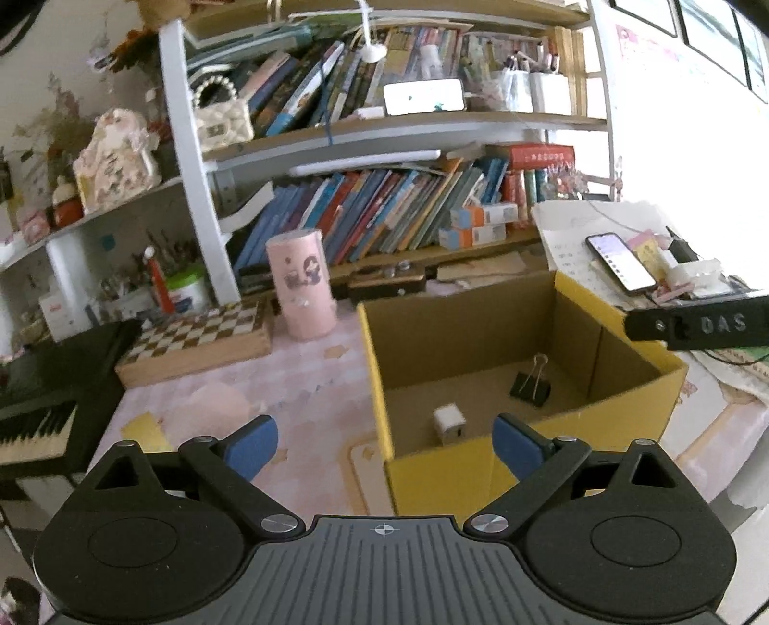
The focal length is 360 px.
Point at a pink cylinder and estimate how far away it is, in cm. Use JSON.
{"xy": [297, 259], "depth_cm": 50.4}
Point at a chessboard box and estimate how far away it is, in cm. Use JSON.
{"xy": [150, 361], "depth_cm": 49.2}
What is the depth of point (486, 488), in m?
0.215
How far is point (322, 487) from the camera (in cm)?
31.1
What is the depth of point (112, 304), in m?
0.682
